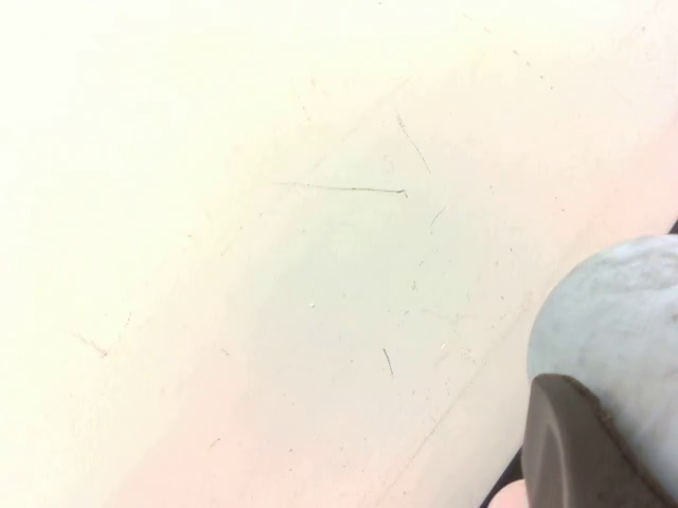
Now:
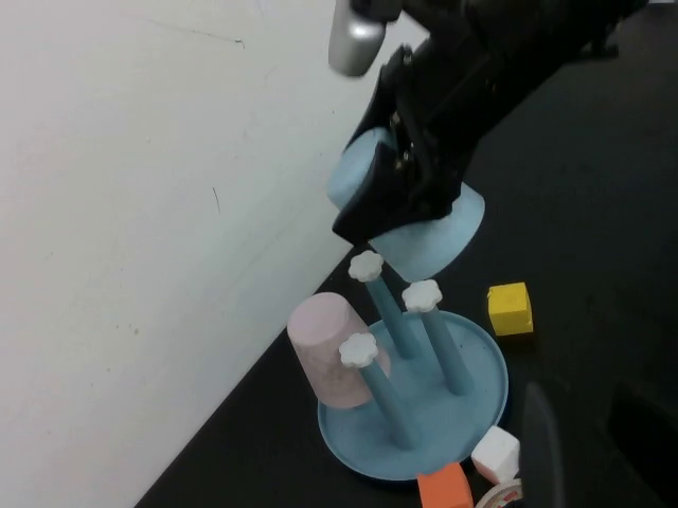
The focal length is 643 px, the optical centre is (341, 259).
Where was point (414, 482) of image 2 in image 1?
out of view
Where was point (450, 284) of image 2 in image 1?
out of view
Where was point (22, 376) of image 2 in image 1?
out of view
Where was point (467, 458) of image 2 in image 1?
out of view
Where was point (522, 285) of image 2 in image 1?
out of view
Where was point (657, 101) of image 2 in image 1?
out of view
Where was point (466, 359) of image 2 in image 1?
out of view
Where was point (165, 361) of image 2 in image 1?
out of view
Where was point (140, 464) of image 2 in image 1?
out of view
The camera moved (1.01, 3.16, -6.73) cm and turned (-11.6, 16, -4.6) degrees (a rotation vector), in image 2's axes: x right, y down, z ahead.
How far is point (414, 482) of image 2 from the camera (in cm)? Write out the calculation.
Same point in image 1: out of view, so can't triangulate
Depth ≈ 56.9 cm
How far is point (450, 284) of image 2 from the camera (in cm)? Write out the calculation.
Same point in image 1: out of view, so can't triangulate
Depth ≈ 73.8 cm
